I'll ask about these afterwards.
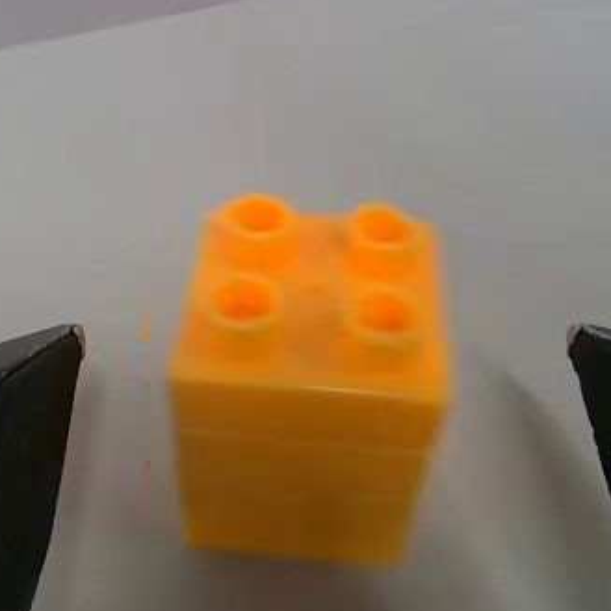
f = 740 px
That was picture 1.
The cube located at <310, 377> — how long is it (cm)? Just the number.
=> 4.8
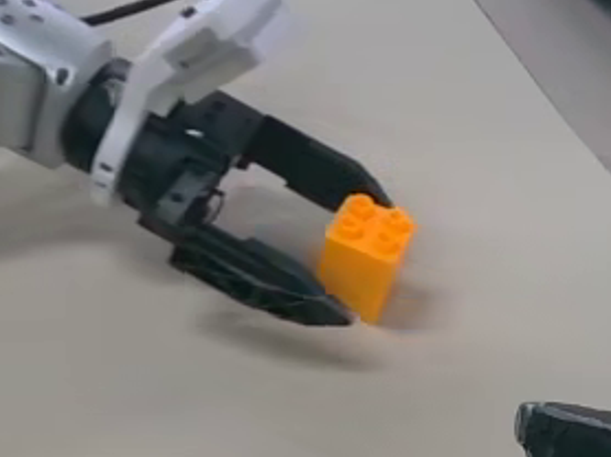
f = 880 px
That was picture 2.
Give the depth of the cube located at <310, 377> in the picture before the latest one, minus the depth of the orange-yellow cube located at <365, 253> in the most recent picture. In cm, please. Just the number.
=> -26.5
